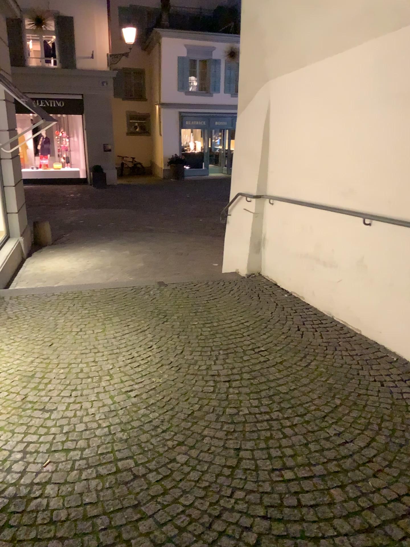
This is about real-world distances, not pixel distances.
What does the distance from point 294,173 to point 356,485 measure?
9.28 feet

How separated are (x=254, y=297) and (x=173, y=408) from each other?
1956mm

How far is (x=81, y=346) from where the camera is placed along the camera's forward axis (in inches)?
123

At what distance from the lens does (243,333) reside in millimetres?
3332

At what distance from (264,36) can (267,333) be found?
2.98 m

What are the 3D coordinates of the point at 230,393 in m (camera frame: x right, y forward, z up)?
(0.15, 2.50, -0.69)

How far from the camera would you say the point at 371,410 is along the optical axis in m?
2.29

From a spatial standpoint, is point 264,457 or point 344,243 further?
point 344,243

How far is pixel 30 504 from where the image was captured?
5.48 ft

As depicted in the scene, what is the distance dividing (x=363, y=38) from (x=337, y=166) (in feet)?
2.80

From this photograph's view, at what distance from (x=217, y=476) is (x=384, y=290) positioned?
5.76 ft

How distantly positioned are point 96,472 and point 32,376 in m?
1.01

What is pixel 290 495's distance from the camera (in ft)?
5.69

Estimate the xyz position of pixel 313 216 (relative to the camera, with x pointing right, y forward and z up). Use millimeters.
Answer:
(915, 3762, 430)

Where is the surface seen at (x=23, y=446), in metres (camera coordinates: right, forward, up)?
(-0.80, 2.00, -0.79)

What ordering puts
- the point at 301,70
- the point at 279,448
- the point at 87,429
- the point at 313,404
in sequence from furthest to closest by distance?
1. the point at 301,70
2. the point at 313,404
3. the point at 87,429
4. the point at 279,448

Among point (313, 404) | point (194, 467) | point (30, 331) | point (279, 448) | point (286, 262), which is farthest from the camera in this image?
point (286, 262)

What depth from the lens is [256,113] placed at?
183 inches

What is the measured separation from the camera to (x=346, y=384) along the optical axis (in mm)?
2553

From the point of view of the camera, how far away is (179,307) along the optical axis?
12.8ft

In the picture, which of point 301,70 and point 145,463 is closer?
point 145,463

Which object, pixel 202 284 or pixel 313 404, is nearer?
pixel 313 404

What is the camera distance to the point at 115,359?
9.59 feet
